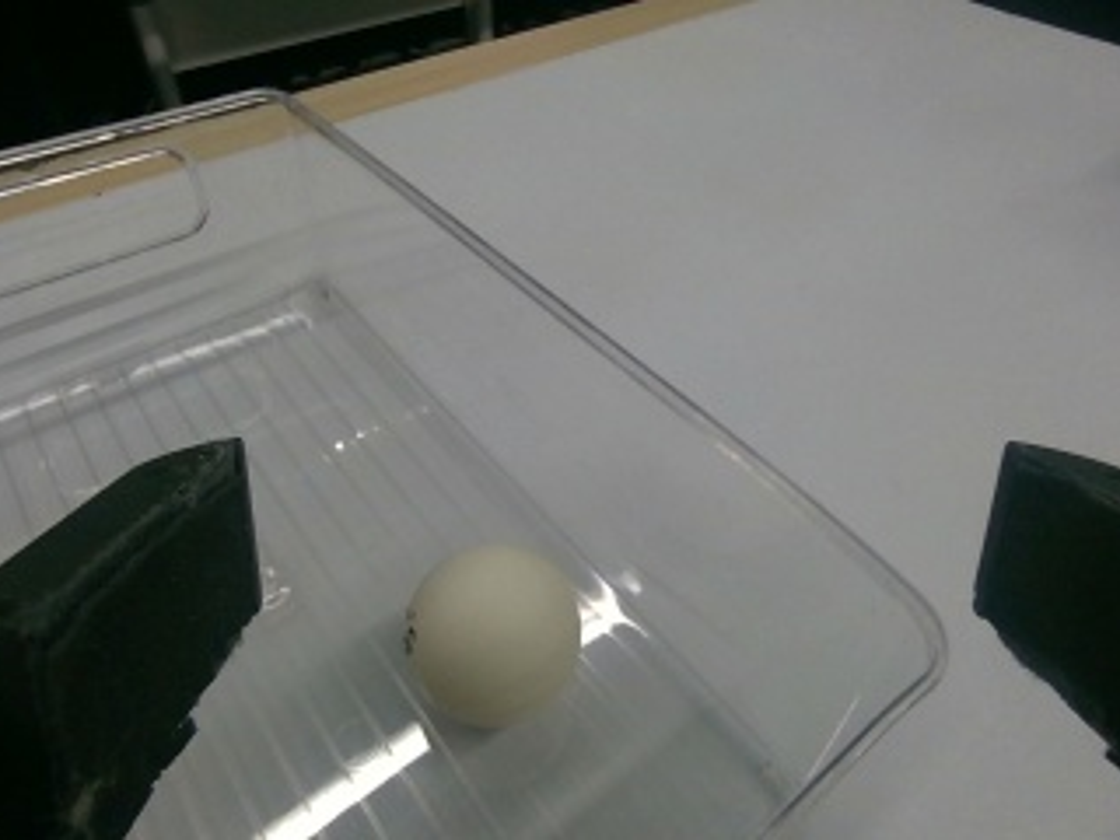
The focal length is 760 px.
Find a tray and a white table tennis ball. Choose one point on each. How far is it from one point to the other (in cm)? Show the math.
Tray: pixel (295, 316), depth ≈ 29.5 cm
White table tennis ball: pixel (495, 614), depth ≈ 16.3 cm
Difference in the image plane ≈ 11.9 cm
Depth difference = 29.5 - 16.3 = 13.2 cm
Total distance = sqrt(difference in the image plane^2 + depth difference^2) = sqrt(11.9^2 + 13.2^2) = 17.8 cm
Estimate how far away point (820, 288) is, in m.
0.317
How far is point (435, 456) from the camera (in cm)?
24.7
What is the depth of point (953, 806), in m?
0.179
